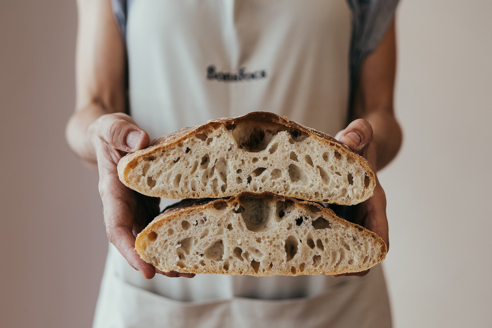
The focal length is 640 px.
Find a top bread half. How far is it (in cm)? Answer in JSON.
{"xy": [249, 163], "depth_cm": 56.6}
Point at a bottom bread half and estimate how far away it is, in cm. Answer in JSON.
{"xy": [257, 237], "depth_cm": 56.9}
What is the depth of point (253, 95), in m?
0.791
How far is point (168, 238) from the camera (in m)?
0.564
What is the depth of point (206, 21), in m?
0.777
